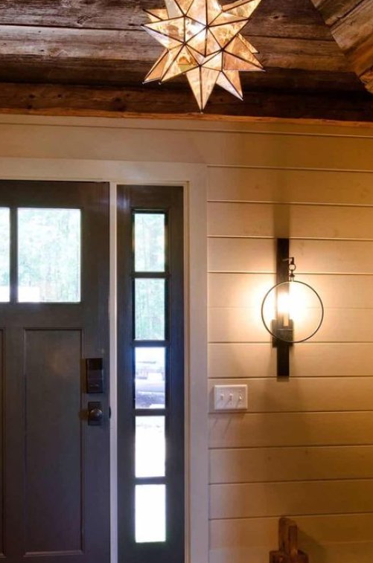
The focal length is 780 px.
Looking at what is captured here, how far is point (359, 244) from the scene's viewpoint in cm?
411

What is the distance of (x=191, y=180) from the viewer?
3920mm

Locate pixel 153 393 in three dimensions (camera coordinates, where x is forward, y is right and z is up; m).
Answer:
(3.86, -0.16, -0.56)

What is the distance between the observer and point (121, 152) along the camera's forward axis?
389cm

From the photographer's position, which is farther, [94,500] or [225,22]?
[94,500]

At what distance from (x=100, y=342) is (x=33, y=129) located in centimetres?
108

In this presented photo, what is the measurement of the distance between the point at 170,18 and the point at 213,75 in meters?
0.22

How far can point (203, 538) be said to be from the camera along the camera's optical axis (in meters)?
3.79

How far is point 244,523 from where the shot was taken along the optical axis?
3.86 meters

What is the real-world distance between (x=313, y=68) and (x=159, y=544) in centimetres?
245

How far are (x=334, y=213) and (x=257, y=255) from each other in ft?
1.55

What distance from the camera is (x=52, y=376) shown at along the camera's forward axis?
12.3 feet

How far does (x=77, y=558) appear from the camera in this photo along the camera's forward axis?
3713 mm

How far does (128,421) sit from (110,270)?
748 millimetres

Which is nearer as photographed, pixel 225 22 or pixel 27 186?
pixel 225 22

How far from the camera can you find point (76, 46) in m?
3.58

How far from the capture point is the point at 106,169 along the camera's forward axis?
3.86 metres

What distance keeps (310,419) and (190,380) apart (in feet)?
2.18

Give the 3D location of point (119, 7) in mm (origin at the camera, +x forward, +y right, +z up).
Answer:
(3389, -284, 1152)

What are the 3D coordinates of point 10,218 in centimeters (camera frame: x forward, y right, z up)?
(376, -84, 30)
